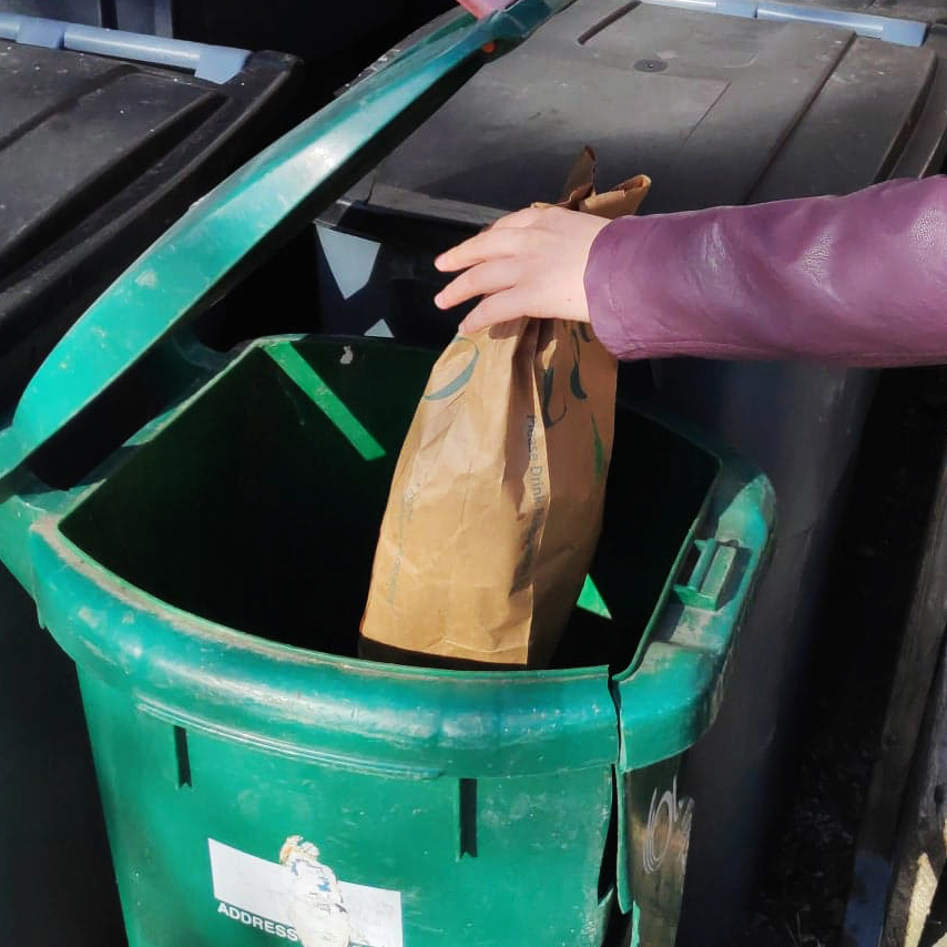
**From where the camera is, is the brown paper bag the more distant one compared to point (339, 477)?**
No.

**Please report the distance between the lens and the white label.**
About 1.46m.

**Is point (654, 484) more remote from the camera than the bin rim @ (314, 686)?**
Yes.

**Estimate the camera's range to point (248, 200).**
About 1.39m.

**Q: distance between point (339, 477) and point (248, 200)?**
About 0.42m.

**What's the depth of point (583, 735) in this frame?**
About 1.35m.

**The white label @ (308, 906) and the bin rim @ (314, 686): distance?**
About 0.21m.

